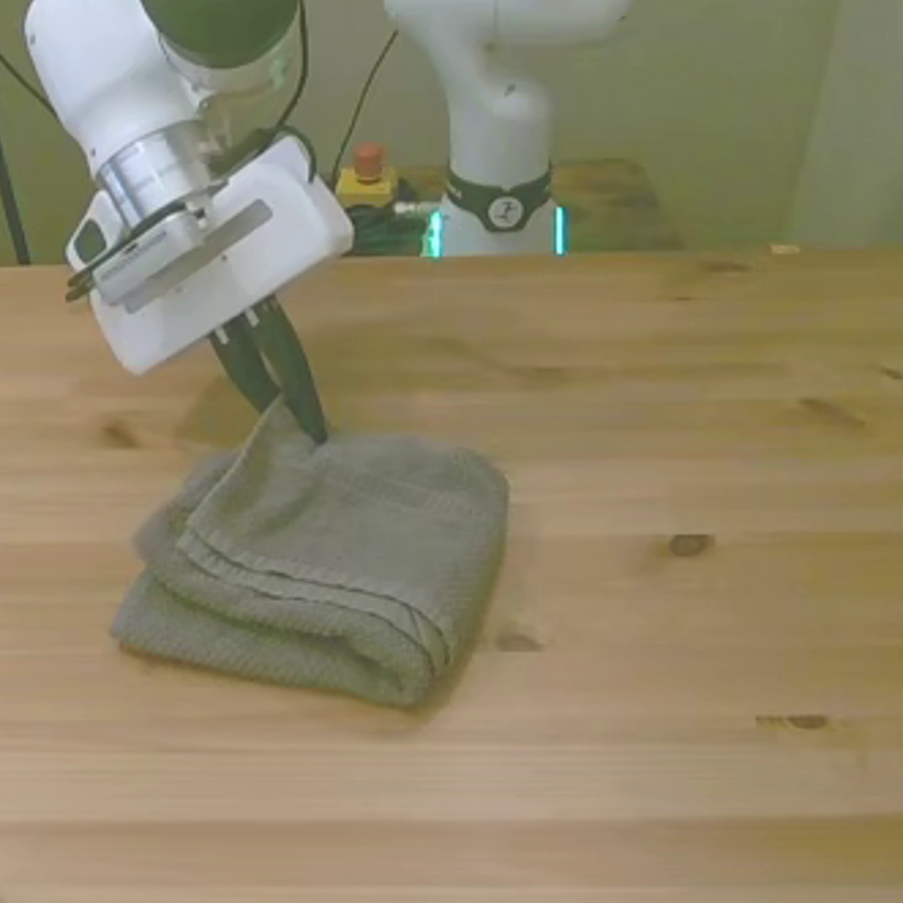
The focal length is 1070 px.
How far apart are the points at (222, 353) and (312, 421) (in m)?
0.08
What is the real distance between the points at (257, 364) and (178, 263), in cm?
8.6
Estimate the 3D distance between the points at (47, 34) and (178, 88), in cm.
8.9
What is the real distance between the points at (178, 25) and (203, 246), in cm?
14.7
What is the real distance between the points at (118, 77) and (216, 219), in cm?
10.9
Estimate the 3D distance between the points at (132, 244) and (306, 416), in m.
0.17
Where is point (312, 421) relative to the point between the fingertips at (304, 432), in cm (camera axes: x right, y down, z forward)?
0.6, -0.8, -0.8
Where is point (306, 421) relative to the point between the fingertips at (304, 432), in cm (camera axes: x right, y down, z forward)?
0.2, -0.8, -1.4
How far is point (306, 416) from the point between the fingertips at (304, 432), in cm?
1.7
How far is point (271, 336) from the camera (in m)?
0.70
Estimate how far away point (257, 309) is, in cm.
70.3
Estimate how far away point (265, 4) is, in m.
0.62
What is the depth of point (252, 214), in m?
0.68
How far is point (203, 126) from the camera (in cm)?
71.0
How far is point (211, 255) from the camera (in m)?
0.70
